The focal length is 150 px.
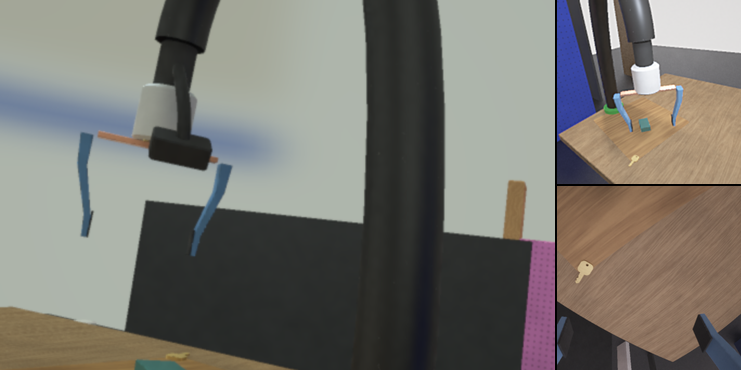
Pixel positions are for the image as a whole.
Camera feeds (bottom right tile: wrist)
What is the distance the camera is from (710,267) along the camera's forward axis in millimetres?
256

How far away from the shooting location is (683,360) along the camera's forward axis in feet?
6.577

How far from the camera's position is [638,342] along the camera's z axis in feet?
1.056

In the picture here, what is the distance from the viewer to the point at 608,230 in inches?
7.57

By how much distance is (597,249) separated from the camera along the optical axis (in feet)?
0.663

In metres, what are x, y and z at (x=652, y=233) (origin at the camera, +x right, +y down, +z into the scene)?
(0.006, -0.062, 0.207)

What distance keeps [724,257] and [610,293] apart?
208 millimetres

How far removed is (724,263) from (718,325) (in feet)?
0.573

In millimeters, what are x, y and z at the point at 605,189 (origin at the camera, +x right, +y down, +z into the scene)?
(-50, -111, 165)

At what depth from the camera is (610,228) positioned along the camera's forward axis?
7.53 inches

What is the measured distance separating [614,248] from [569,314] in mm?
521

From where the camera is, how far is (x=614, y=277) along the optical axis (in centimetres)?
23.0

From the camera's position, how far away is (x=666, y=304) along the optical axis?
27.7 centimetres

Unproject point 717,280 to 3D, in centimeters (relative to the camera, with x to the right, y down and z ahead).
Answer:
(13.2, 0.5, 27.5)

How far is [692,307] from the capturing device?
29.6cm
